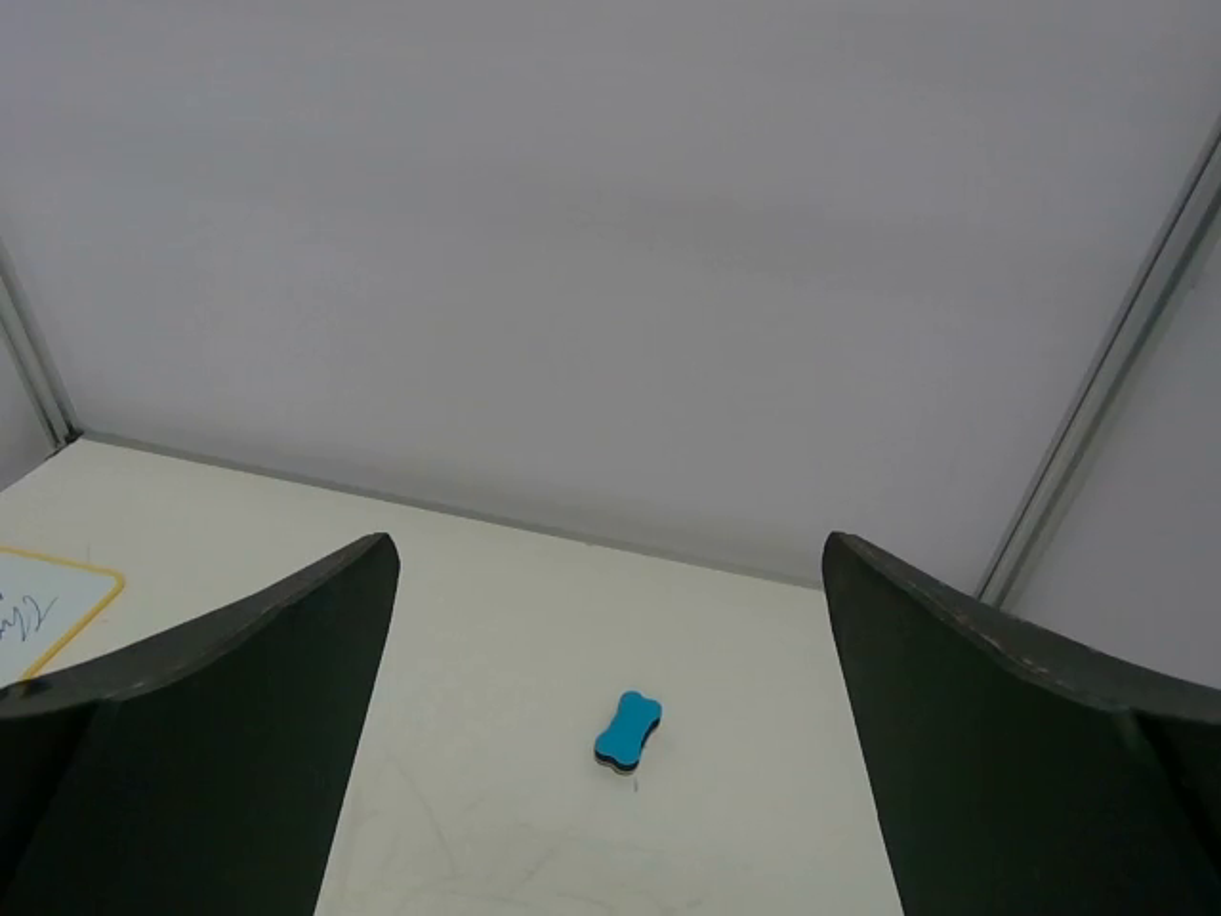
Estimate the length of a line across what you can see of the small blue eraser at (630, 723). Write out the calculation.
Actual size ≈ 7.0 cm
Opposite edges: (610, 765), (644, 697)
Size in pixels = √((644 − 610)² + (765 − 697)²) = 76 px
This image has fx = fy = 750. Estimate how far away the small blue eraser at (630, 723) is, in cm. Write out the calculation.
Distance = focal length × actual size / size in pixels = 750 × 7.0 / 76 = 69.1 cm
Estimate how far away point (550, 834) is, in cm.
59.4
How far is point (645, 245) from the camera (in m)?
0.67
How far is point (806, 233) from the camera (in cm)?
63.6
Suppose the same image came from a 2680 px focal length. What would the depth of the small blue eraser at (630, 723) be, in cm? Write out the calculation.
Distance = focal length × actual size / size in pixels = 2680 × 7.0 / 76 = 246.8 cm
